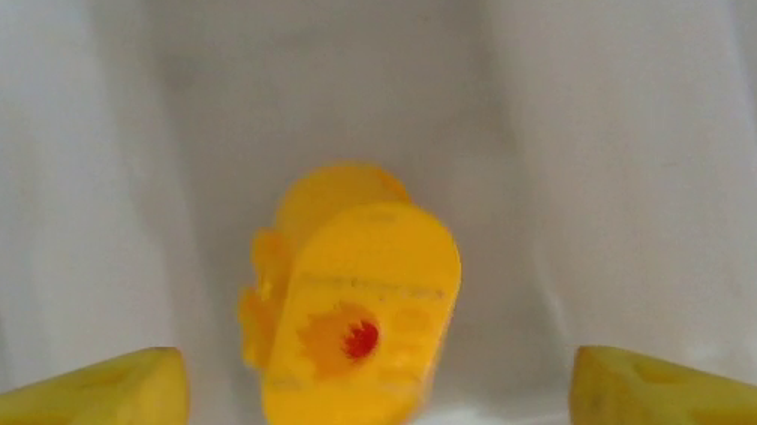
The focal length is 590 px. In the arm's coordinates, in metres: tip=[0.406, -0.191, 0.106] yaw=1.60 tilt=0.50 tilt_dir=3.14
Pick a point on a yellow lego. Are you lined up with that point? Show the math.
Yellow lego: at (352, 320)
Going straight down, the gripper lands at: (377, 364)
Offset right in the picture ≈ -0.005 m
Offset up in the picture ≈ 0.007 m
Picture right, in the arm's axes = (cos(yaw), sin(yaw)) = (cos(1.60), sin(1.60)) = (-0.029, 1.000)
Picture up, in the arm's axes = (-sin(yaw), cos(yaw)) = (-1.000, -0.029)
Move = offset right × picture right + offset up × picture up = -0.005 × (-0.029, 1.000) + 0.007 × (-1.000, -0.029) = (-0.007, -0.005) m
New position = tip + move = (0.406, -0.191) + (-0.007, -0.005) = (0.399, -0.196) m
Length of the move = √((-0.007)² + (-0.005)²) = 0.009 m
Lined up (within 0.02 m)? 0.009 < 0.02, so yes
